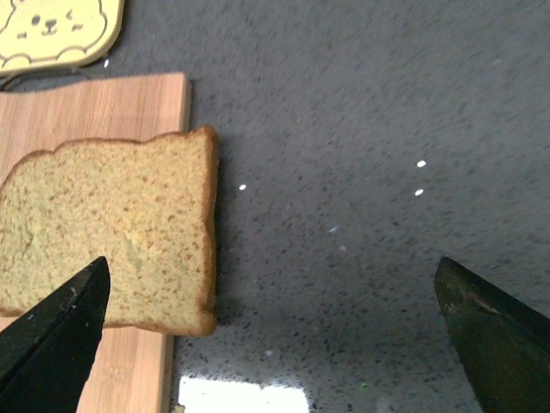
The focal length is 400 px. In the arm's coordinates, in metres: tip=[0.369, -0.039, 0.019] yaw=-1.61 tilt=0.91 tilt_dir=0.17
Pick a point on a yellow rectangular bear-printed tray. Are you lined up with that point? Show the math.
Yellow rectangular bear-printed tray: pixel (7, 5)
Spot straight below the gripper: (307, 300)
Gap right in the image: about -0.249 m
Gap up in the image: about 0.250 m
Image right, in the arm's axes = (cos(yaw), sin(yaw)) = (cos(-1.61), sin(-1.61)) = (-0.039, -0.999)
Image up, in the arm's axes = (-sin(yaw), cos(yaw)) = (0.999, -0.039)
Move = gap right * image right + gap up * image up = -0.249 * (-0.039, -0.999) + 0.250 * (0.999, -0.039) = (0.259, 0.239) m
New position = tip + move = (0.369, -0.039) + (0.259, 0.239) = (0.628, 0.200) m
Distance to move = sqrt(0.259^2 + 0.239^2) = 0.352 m
Lined up (within 0.02 m)? 0.352 >= 0.02, so no
